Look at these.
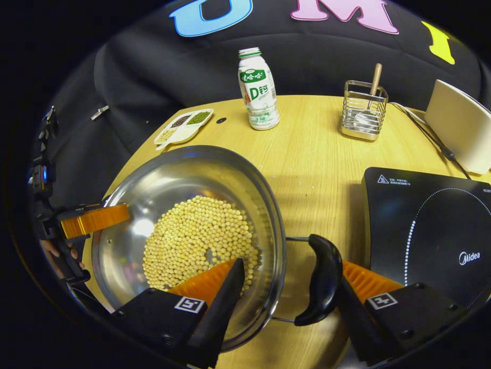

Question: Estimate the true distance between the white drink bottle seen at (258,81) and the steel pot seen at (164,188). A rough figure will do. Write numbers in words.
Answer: twenty-five centimetres

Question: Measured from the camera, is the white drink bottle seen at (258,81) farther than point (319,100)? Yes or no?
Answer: no

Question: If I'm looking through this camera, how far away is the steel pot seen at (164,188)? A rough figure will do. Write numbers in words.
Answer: twenty-four centimetres

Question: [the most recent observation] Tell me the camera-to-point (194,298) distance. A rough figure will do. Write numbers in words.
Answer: eight centimetres

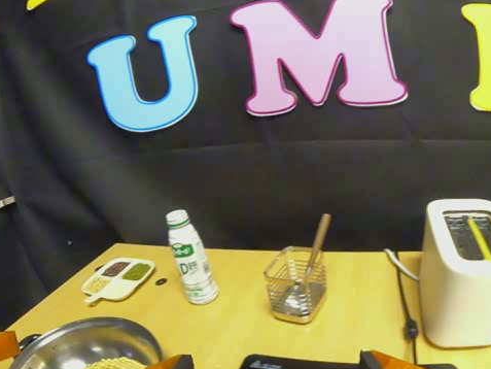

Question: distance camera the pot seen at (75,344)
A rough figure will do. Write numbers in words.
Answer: forty-three centimetres

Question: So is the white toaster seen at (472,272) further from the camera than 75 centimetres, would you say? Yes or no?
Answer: no

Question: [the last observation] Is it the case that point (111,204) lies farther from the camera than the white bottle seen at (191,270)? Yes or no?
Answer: yes

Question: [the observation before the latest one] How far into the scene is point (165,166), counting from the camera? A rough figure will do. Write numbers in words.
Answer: twenty-three centimetres

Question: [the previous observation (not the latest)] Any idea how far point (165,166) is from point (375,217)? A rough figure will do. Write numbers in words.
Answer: twenty-six centimetres

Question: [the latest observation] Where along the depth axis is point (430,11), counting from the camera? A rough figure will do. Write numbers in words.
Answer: fifty-six centimetres

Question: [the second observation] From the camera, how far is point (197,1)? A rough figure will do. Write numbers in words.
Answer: sixty-nine centimetres

